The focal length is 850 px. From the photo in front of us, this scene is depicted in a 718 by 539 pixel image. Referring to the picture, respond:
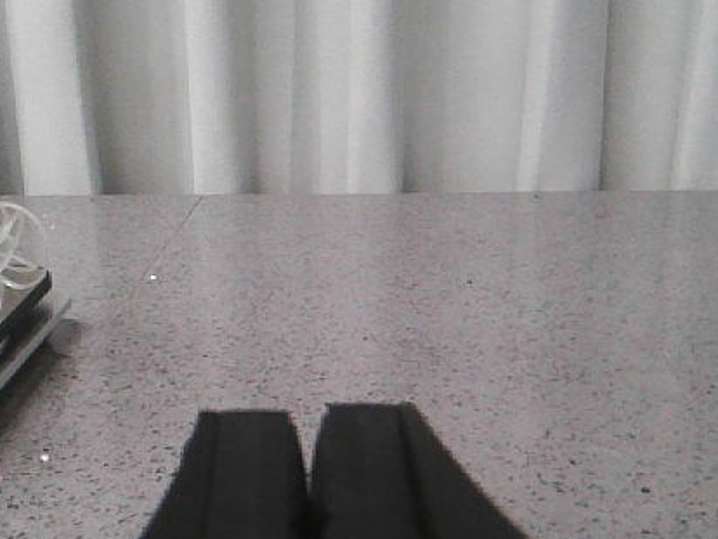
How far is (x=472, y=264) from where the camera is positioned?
55.2 centimetres

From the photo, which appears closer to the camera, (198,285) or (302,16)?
(198,285)

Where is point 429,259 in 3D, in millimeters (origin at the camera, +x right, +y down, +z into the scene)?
(46, -7, 563)

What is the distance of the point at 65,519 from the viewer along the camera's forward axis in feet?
0.970

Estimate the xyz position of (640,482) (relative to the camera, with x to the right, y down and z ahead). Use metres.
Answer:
(0.103, 0.078, 0.328)

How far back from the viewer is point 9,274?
42.3 cm

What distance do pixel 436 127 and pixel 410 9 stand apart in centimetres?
9.9

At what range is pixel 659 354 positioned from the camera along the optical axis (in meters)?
0.430

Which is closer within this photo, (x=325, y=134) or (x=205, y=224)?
(x=205, y=224)

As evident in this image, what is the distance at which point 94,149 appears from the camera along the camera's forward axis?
0.712 meters

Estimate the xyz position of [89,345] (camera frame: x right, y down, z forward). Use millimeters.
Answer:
(-138, 39, 431)

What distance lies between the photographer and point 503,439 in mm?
354

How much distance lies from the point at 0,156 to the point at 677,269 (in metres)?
0.562

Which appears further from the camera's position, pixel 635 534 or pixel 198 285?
pixel 198 285

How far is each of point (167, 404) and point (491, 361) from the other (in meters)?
0.156

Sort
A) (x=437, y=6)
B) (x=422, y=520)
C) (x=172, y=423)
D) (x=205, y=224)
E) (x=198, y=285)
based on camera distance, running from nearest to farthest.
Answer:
(x=422, y=520) < (x=172, y=423) < (x=198, y=285) < (x=205, y=224) < (x=437, y=6)

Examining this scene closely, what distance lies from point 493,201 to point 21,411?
437mm

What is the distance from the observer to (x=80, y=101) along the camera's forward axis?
692 millimetres

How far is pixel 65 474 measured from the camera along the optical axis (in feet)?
1.056

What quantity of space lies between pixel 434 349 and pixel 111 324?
6.85 inches

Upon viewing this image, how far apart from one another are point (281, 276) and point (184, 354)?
11.9cm

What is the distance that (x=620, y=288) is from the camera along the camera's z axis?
0.513 meters

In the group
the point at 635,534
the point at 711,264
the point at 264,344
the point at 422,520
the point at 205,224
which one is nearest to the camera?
the point at 422,520
